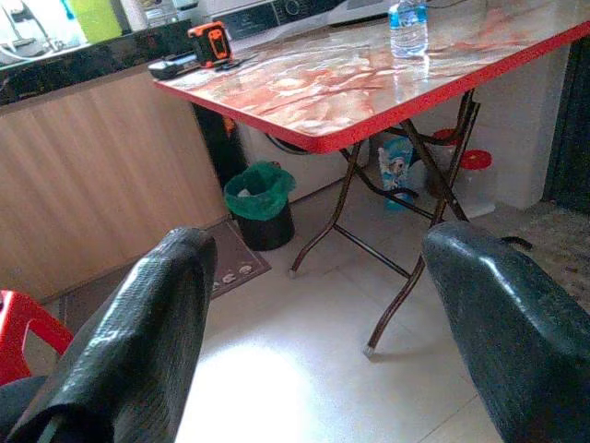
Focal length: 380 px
(1) Estimate, in the real 3D scene, the distance from pixel (67,202) to pixel (155,322). I need it in cm. Number only.
Solution: 143.1
(2) Quick sanity check: pixel (64,101) more than 200 centimetres out from the camera?
Solution: No
(3) So which is further, pixel (280,334) or pixel (155,322)?
Solution: pixel (280,334)
(4) Now find how far pixel (34,194) is from pixel (268,340). I need it in cm. Number only.
Solution: 90.4
